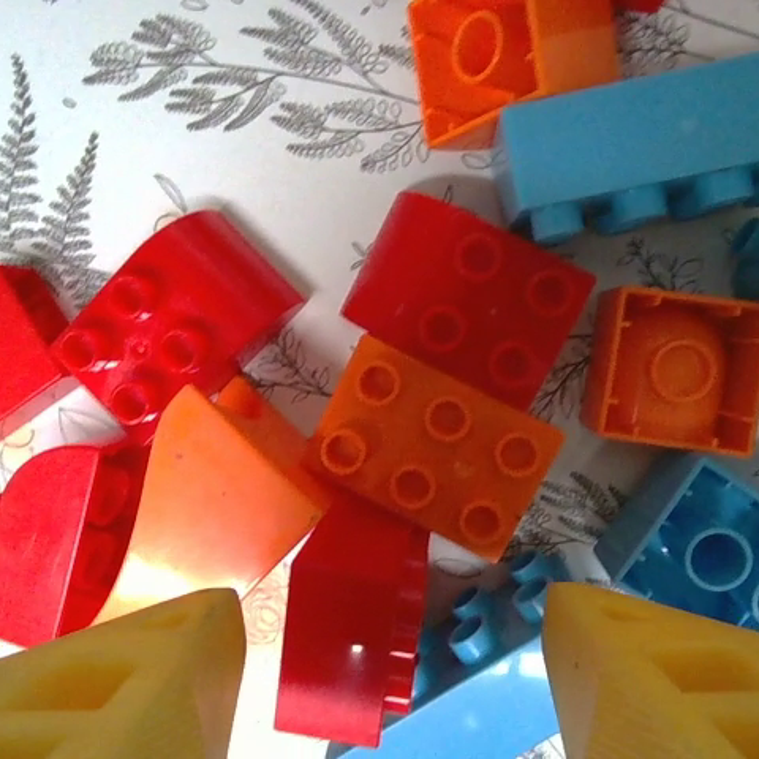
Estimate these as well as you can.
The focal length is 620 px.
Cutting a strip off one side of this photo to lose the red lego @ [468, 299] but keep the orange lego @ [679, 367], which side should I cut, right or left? Left
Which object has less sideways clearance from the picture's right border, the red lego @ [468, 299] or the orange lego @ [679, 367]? The orange lego
